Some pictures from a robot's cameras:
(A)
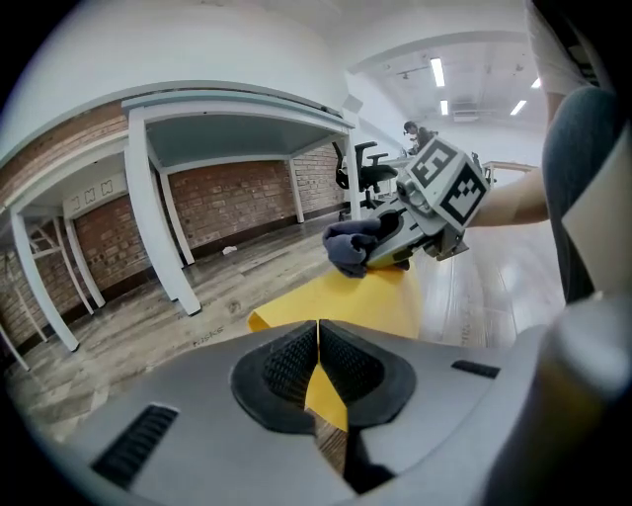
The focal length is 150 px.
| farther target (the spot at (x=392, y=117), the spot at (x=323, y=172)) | The spot at (x=392, y=117). |
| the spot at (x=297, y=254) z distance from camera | 817 millimeters. |
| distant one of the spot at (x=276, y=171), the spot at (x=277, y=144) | The spot at (x=276, y=171). |
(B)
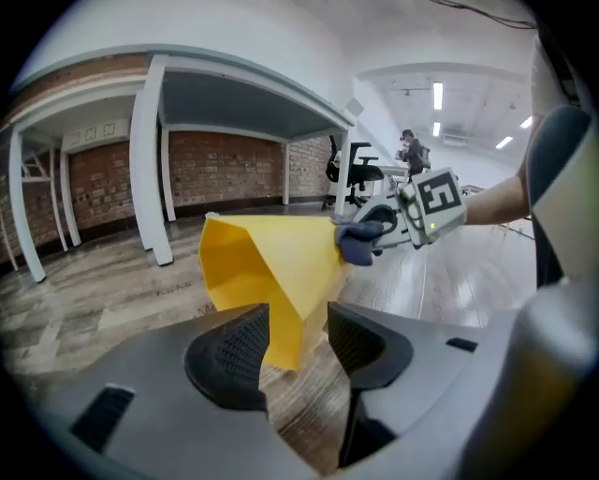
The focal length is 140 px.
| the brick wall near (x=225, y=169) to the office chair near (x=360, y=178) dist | 1246 millimeters. |
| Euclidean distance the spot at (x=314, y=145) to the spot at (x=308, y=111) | 1158 millimeters. |
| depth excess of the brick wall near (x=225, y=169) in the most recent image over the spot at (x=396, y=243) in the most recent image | 869 millimeters. |
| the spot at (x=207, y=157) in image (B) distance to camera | 940 millimeters. |
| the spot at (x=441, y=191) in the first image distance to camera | 110 millimeters. |
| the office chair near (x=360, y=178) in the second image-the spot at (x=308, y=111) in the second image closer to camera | The spot at (x=308, y=111) in the second image. |
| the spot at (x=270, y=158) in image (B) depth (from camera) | 1350 millimeters. |
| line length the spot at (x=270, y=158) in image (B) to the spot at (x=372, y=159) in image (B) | 1161 millimeters. |
